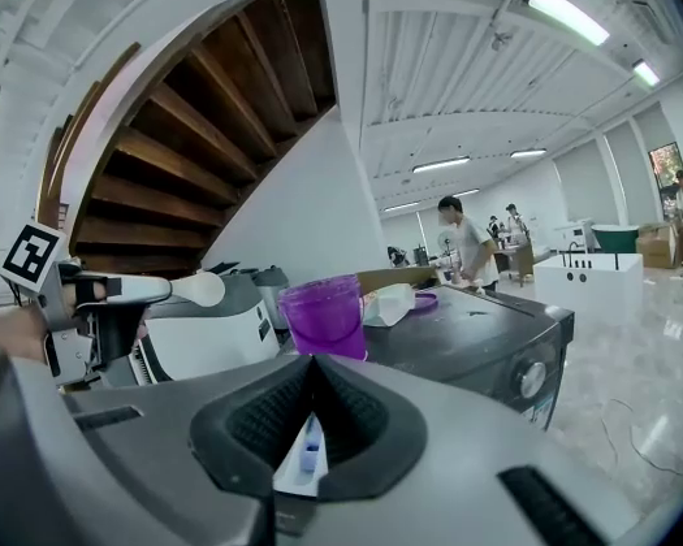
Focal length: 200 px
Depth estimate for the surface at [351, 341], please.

35.3 cm

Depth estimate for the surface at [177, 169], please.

85.2 cm

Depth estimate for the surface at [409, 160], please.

333.2 cm

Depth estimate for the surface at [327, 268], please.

170.6 cm

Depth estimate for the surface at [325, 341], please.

33.5 cm

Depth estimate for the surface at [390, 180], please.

379.9 cm

